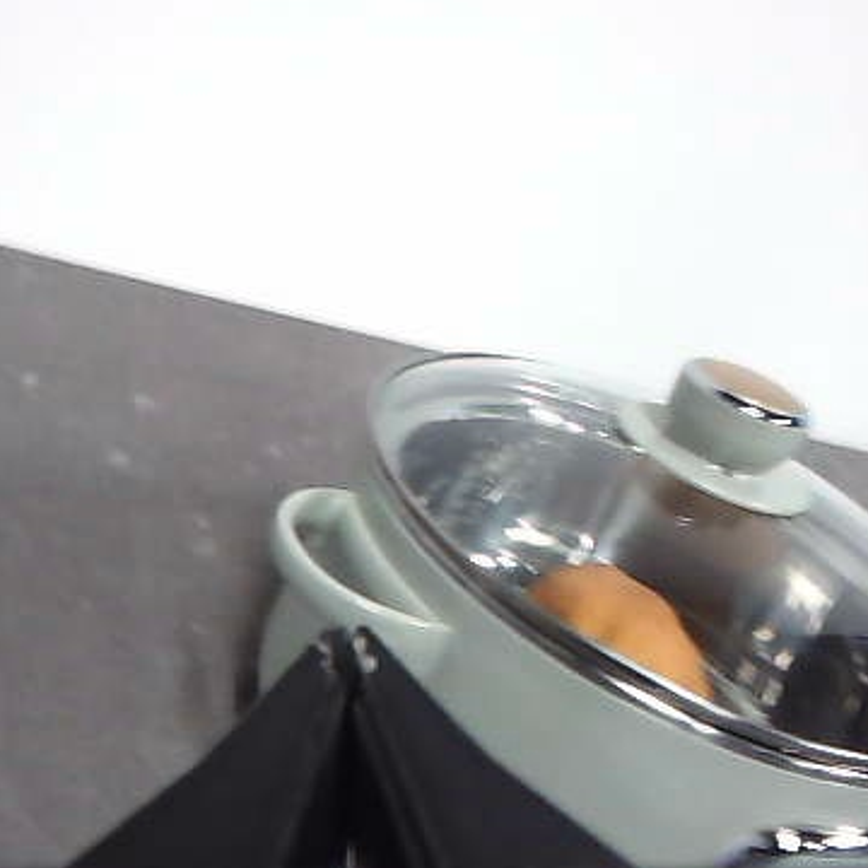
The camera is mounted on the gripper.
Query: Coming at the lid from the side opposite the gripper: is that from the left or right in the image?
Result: right
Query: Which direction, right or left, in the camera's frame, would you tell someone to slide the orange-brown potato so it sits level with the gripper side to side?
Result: left
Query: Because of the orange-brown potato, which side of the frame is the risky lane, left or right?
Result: right
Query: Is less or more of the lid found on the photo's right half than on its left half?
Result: more
